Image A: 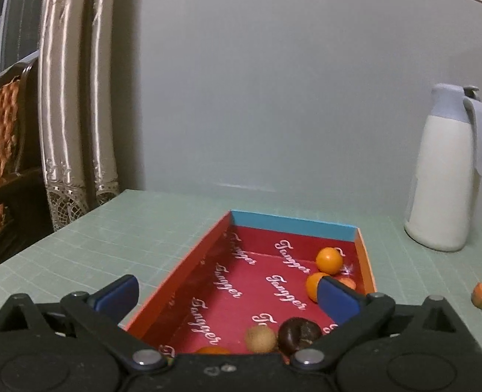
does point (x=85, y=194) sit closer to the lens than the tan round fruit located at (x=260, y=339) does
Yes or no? no
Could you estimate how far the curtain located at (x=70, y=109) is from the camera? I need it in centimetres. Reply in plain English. The distance between the lens and the curtain located at (x=70, y=109) is 50.3 centimeters.
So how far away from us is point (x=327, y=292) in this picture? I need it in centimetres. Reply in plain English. Relative to the camera, point (x=327, y=292) sits at a depth of 12.4 centimeters.
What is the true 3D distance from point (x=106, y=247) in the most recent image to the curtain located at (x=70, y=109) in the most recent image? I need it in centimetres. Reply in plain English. Measured in 3D, the distance from point (x=106, y=247) in the most recent image to the curtain located at (x=70, y=109) in the most recent image is 35.6 centimeters.
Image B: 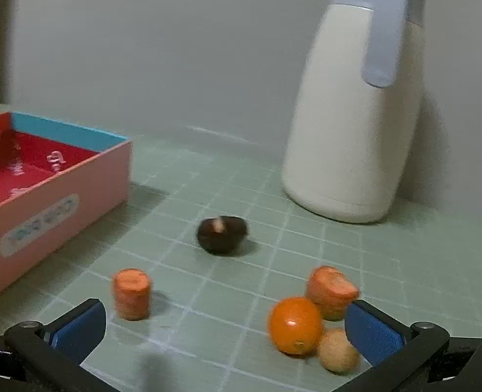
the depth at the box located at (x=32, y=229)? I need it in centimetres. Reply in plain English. In this image, the depth of the box located at (x=32, y=229) is roughly 20.4 centimeters.
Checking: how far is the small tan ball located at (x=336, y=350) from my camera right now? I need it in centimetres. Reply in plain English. The small tan ball located at (x=336, y=350) lies at roughly 17.7 centimeters from the camera.
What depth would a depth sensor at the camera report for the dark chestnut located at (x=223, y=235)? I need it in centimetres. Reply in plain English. The depth at the dark chestnut located at (x=223, y=235) is 26.1 centimeters.
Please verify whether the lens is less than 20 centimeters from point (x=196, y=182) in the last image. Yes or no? no
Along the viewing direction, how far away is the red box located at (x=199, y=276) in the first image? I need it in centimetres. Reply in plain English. The estimated depth of the red box located at (x=199, y=276) in the first image from the camera is 26.9 centimeters.
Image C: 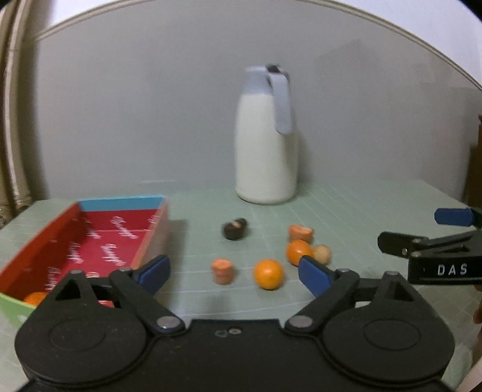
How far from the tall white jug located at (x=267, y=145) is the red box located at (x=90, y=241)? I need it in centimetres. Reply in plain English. The real-world distance between the red box located at (x=90, y=241) and the tall white jug located at (x=267, y=145) is approximately 34.4 centimeters.
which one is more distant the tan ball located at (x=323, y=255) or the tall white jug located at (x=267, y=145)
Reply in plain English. Between the tall white jug located at (x=267, y=145) and the tan ball located at (x=323, y=255), the one that lies farther from the camera is the tall white jug.
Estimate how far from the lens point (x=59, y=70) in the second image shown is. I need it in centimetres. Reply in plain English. The camera is separated from point (x=59, y=70) in the second image shown by 57.8 centimeters.
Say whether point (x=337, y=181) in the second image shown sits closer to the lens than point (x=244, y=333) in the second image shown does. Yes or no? no
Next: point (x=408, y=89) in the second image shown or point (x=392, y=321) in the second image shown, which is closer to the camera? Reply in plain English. Between point (x=408, y=89) in the second image shown and point (x=392, y=321) in the second image shown, the one closer to the camera is point (x=392, y=321) in the second image shown.
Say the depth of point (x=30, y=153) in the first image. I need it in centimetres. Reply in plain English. From where the picture was taken, point (x=30, y=153) in the first image is about 57.2 centimeters away.
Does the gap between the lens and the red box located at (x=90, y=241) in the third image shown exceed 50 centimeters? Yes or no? no
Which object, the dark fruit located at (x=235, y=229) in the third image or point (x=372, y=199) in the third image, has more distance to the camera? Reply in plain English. Measured from the camera, the farther of the dark fruit located at (x=235, y=229) in the third image and point (x=372, y=199) in the third image is point (x=372, y=199) in the third image.
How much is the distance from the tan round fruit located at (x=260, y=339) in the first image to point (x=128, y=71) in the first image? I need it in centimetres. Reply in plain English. As the crow flies, the tan round fruit located at (x=260, y=339) in the first image to point (x=128, y=71) in the first image is 65.5 centimeters.
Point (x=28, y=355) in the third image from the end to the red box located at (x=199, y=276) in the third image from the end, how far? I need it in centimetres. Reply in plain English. The real-world distance between point (x=28, y=355) in the third image from the end and the red box located at (x=199, y=276) in the third image from the end is approximately 22.9 centimeters.
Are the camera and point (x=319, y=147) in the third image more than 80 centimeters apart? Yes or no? no
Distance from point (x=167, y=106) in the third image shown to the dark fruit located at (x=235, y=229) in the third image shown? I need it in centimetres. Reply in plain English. Taking depth into account, the dark fruit located at (x=235, y=229) in the third image shown and point (x=167, y=106) in the third image shown are 36.9 centimeters apart.
